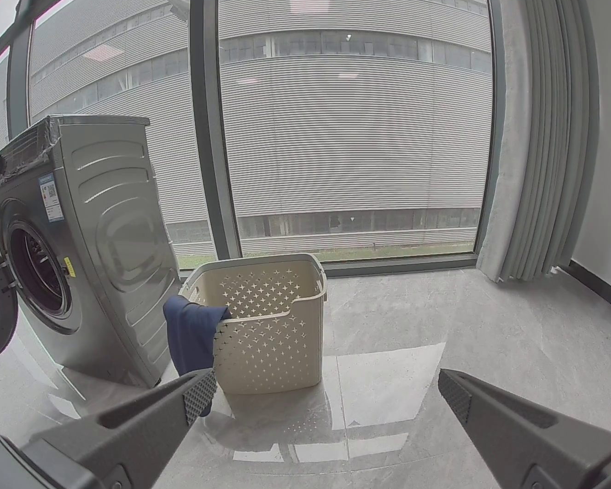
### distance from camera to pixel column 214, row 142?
~97.7 cm

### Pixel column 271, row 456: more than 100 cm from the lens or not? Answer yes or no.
no

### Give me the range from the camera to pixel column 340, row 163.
~112.7 cm

